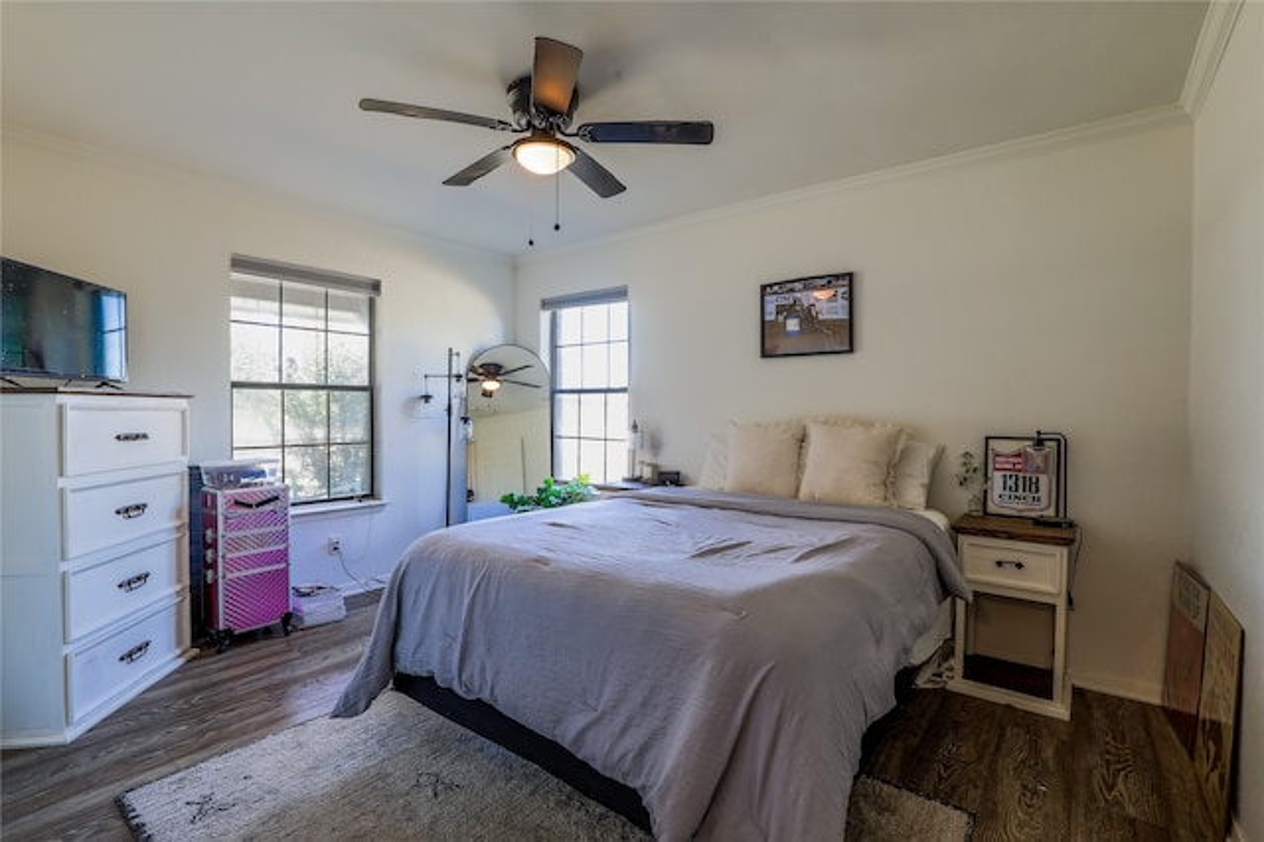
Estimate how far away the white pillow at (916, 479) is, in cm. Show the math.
Endpoints: (923, 441), (905, 508)
Real size ≈ 35.0 cm
Size in pixels = √((923 - 905)² + (508 - 441)²) = 69 px
Focal length ≈ 570 px
Depth = focal length × real size / size in pixels = 570 × 35.0 / 69 = 289.1 cm
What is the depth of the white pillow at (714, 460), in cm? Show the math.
Endpoints: (726, 431), (709, 489)
Real size ≈ 37.3 cm
Size in pixels = √((726 - 709)² + (489 - 431)²) = 60 px
Depth = focal length × real size / size in pixels = 570 × 37.3 / 60 = 354.4 cm
